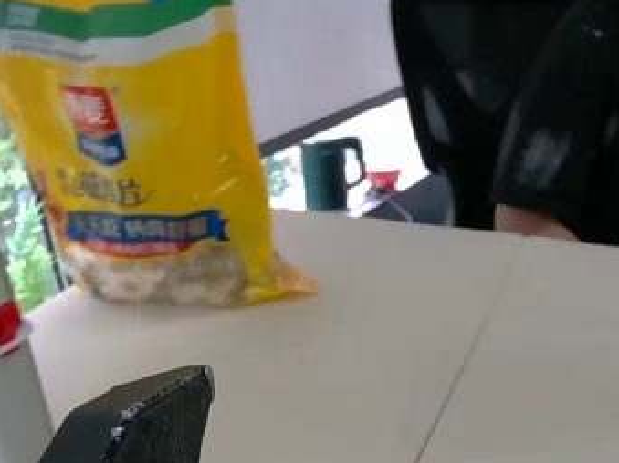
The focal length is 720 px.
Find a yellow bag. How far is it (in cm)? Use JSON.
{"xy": [117, 90], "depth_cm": 50.4}
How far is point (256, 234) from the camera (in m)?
0.60
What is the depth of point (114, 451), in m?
0.07
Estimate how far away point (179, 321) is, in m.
0.60
